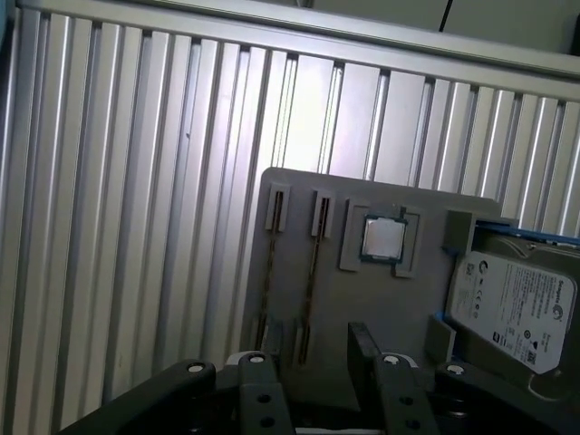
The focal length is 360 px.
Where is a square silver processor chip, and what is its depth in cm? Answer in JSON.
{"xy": [383, 237], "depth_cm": 29.0}
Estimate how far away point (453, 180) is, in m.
0.310
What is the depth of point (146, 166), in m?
0.296
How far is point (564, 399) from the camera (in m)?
0.185
